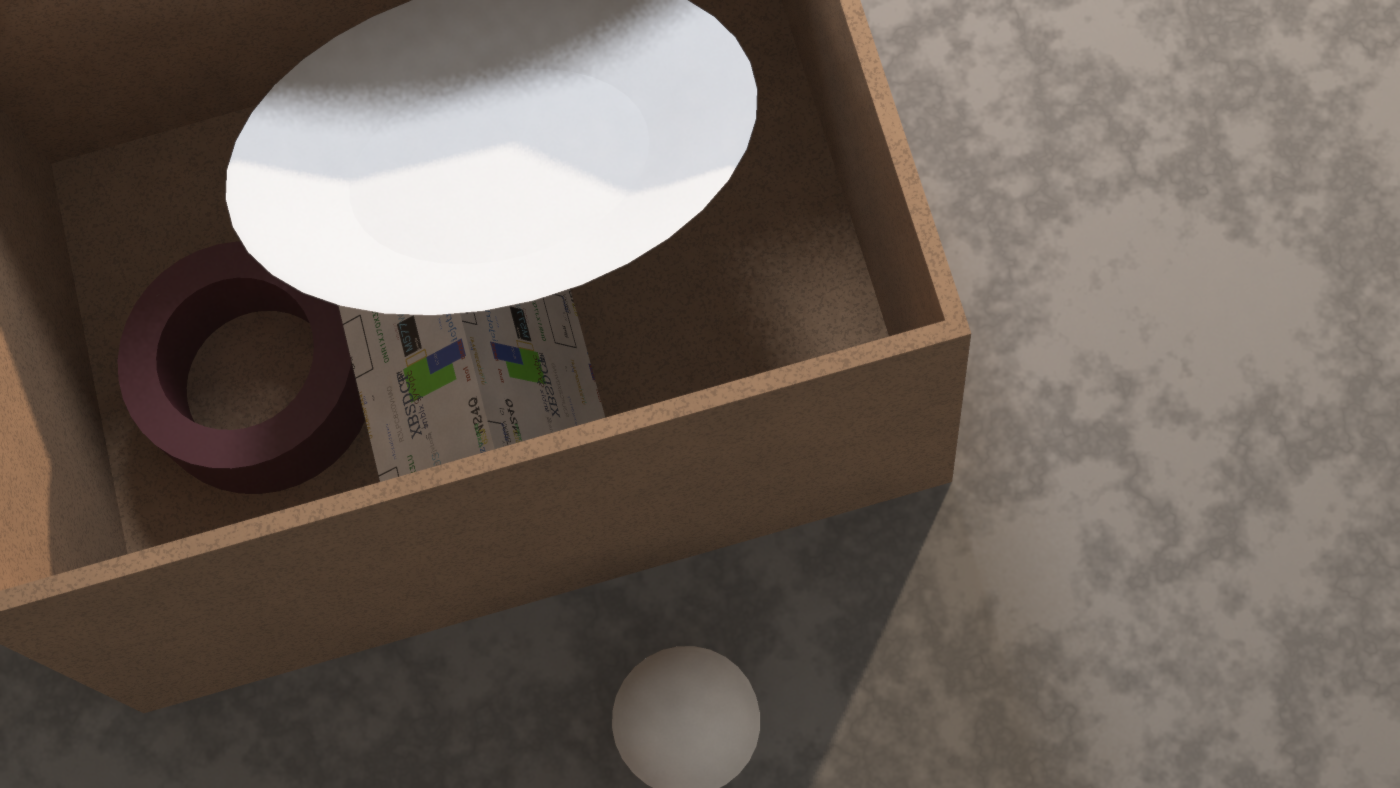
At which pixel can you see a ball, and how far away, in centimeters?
(686, 719), 94.4 centimeters

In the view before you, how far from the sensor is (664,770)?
95.1 centimetres

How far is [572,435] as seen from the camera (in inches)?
32.50

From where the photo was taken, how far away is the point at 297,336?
42.50 inches

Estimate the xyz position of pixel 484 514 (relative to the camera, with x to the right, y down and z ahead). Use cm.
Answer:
(-8.7, 4.9, 87.6)

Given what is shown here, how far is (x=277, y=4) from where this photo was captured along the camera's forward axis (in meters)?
1.03

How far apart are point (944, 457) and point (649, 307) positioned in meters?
0.17

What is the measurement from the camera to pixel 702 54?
95.6 cm

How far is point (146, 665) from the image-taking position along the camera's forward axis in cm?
95.2

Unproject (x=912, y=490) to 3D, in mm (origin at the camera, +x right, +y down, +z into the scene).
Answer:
(101, 46, 1030)

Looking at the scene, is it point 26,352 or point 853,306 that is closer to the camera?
point 26,352

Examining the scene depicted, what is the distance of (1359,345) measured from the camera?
103.9 centimetres

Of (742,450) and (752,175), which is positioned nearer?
(742,450)

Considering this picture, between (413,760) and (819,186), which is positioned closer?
(413,760)

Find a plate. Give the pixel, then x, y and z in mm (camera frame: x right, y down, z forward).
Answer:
[489, 149], at (-92, -107, 952)

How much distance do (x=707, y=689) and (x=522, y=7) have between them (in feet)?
1.06

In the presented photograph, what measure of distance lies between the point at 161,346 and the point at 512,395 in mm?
190

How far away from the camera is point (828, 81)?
100.0 cm

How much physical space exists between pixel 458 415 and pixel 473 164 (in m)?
0.11
